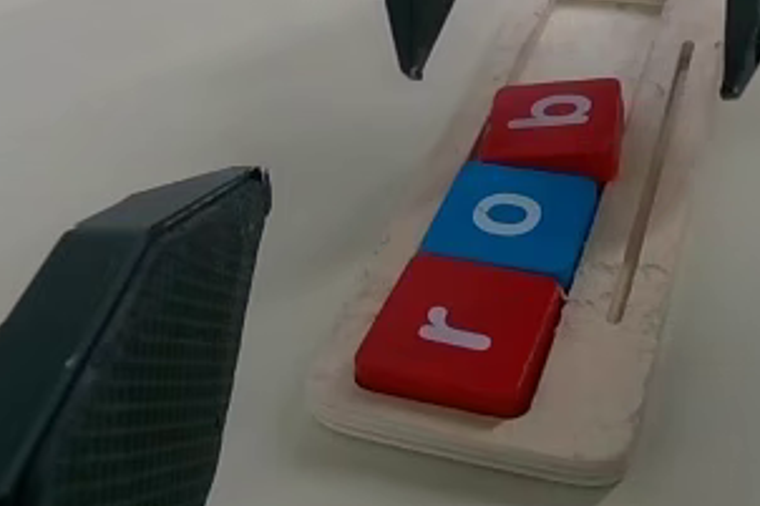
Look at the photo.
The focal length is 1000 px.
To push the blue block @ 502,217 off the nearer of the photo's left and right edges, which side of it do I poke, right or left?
Left
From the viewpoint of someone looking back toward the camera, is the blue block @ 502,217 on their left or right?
Left
